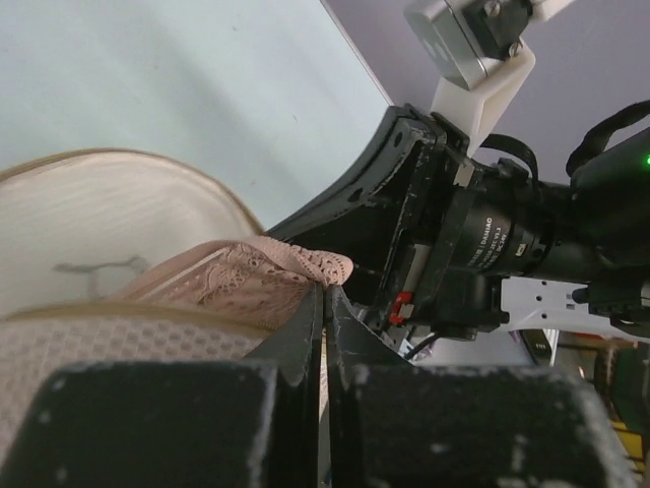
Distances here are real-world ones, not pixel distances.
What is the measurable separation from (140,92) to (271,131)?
0.139 metres

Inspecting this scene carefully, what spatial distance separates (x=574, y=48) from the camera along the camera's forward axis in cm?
50.2

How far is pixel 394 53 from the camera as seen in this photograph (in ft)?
1.999

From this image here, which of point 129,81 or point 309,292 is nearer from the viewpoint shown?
point 309,292

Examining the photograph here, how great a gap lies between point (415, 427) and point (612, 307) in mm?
267

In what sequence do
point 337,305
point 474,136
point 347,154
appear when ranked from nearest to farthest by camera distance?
point 337,305
point 474,136
point 347,154

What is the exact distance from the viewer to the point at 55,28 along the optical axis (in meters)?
0.310

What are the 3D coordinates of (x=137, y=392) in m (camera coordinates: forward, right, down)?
(0.033, -0.016, 0.012)

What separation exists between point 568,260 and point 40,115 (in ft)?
1.224

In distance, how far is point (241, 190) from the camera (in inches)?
16.00

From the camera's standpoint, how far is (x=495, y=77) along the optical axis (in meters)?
0.172

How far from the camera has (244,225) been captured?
21.8 centimetres

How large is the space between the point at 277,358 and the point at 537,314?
39.9 centimetres

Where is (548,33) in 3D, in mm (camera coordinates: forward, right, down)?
(499, 280, -272)

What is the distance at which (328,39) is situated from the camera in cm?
52.3

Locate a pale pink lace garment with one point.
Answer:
(254, 280)

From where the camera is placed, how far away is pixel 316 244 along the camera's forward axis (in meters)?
0.221

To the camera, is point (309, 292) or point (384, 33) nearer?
point (309, 292)
